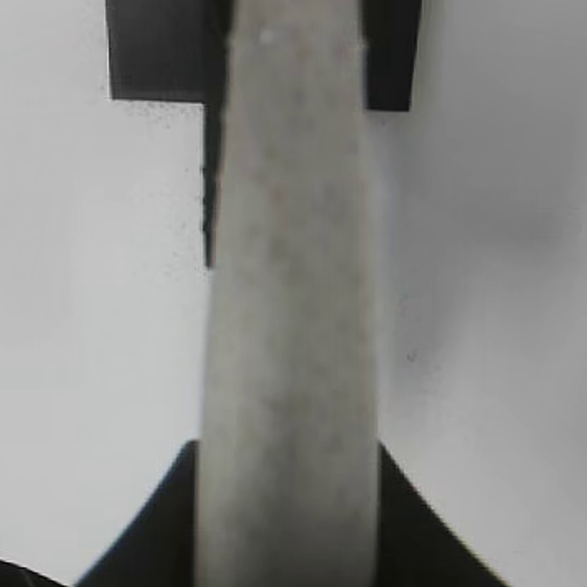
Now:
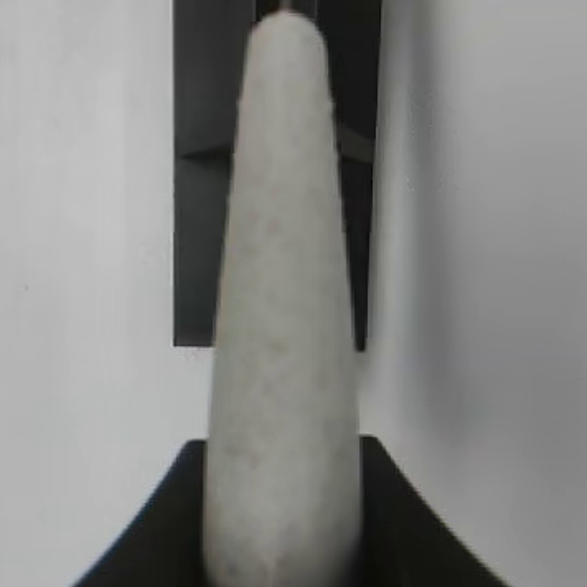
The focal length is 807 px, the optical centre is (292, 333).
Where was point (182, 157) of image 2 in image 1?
out of view
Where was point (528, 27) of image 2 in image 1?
out of view
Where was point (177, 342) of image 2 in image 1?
[116, 93]
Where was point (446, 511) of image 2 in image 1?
[498, 335]
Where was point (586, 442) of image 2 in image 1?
out of view
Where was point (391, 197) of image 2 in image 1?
out of view
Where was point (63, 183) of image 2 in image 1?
out of view
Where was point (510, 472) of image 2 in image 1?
out of view
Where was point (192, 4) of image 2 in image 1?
out of view
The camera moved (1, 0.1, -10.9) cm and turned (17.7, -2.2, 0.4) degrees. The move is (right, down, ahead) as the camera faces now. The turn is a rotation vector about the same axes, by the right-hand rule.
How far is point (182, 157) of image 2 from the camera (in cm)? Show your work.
Match in image 1: out of view, so can't triangulate
Estimated depth ≈ 32.1 cm
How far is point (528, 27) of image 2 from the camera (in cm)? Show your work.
Match in image 1: out of view, so can't triangulate
Estimated depth ≈ 31.8 cm
